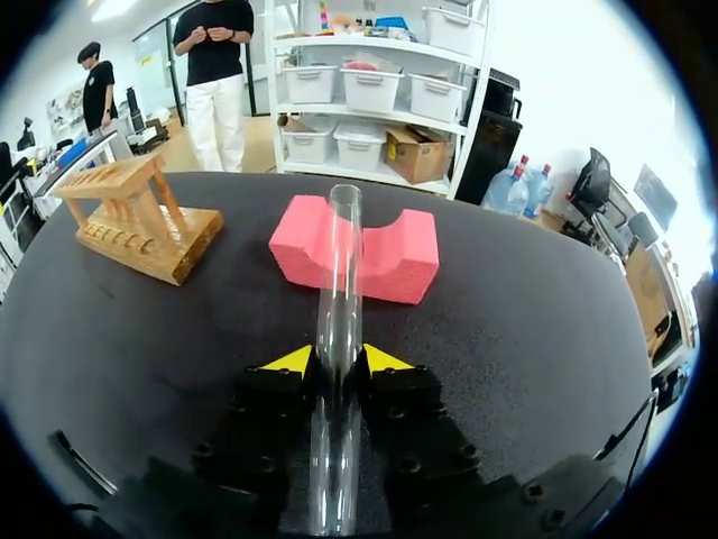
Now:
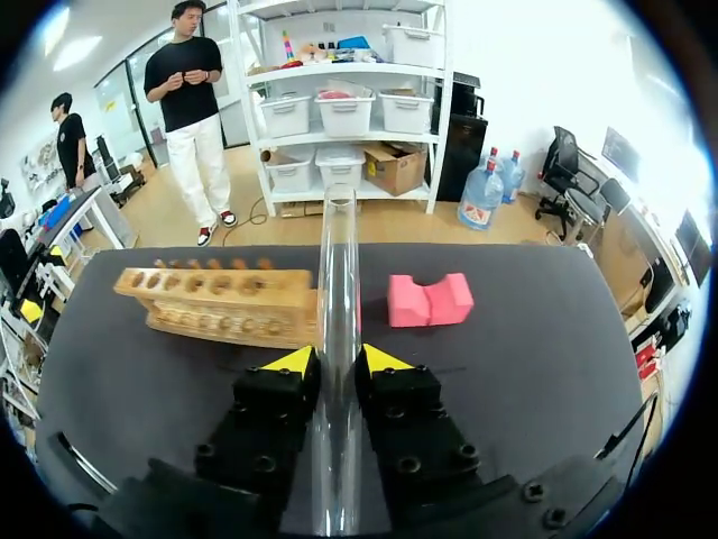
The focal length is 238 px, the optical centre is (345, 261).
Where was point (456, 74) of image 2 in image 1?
[495, 71]
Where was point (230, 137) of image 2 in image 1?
[259, 106]
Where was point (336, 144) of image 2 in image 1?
[357, 120]
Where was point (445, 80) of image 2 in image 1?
[482, 71]
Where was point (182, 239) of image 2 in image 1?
hidden
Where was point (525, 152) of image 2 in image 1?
[557, 169]
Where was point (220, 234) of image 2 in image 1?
hidden
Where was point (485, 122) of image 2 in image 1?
[519, 126]
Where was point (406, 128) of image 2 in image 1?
[434, 113]
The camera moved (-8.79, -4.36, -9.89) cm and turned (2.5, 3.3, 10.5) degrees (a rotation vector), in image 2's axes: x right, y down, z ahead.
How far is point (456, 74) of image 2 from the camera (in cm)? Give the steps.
In image 1: (495, 71)
Lens distortion: too large to triangulate
Estimated depth ≈ 113.9 cm
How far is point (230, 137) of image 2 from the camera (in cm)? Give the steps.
In image 1: (259, 106)
Lens distortion: too large to triangulate
Estimated depth ≈ 288.6 cm
